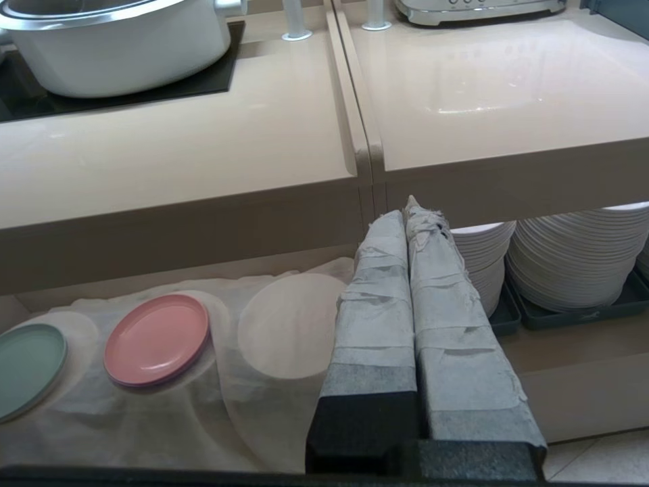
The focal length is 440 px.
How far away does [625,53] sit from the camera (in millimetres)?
587

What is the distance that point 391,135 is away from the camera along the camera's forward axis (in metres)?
0.500

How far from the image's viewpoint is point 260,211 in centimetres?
47.5

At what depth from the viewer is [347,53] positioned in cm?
63.9

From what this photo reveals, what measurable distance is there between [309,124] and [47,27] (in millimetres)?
373

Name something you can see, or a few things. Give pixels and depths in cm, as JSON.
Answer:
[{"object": "pink plate", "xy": [155, 338], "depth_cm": 85.7}, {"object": "mint green plate", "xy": [7, 371], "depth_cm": 86.0}]

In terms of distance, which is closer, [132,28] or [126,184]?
[126,184]

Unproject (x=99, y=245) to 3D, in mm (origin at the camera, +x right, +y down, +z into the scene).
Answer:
(-241, 2, 491)

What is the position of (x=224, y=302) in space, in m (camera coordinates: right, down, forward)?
(-0.201, 0.122, 0.910)

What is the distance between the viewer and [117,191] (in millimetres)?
492

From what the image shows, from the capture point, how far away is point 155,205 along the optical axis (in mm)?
462

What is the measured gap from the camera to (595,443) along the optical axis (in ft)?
3.323

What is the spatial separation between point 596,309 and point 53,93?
1.048m

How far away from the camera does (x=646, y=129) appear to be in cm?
43.6

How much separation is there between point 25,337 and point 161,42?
63.8cm

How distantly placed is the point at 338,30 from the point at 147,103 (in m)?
0.327

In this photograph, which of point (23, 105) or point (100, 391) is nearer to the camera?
point (23, 105)

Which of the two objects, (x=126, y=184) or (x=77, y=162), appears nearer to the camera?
(x=126, y=184)
